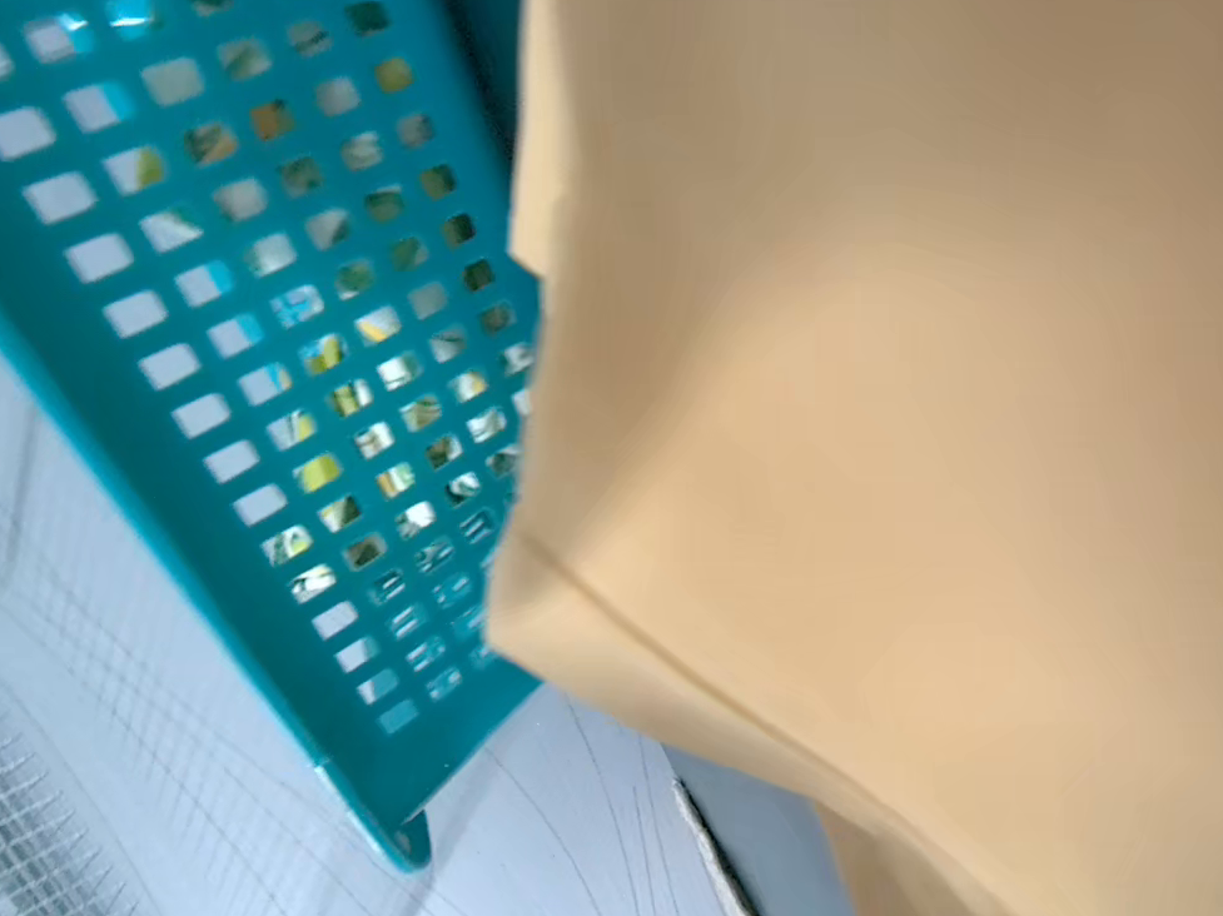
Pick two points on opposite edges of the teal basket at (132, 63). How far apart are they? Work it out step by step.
True span ≈ 11.1 cm
Edges: (16, 366), (453, 35)
Span in pixels = √((453 − 16)² + (366 − 35)²) = 548 px
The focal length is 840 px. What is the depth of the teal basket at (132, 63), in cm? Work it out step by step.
Depth = focal length × true span / span in pixels = 840 × 11.1 / 548 = 17.0 cm
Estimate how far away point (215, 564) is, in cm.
18.6
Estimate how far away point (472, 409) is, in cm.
22.1
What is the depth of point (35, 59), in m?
0.15
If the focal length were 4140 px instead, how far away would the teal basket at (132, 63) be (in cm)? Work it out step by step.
Depth = focal length × true span / span in pixels = 4140 × 11.1 / 548 = 83.9 cm
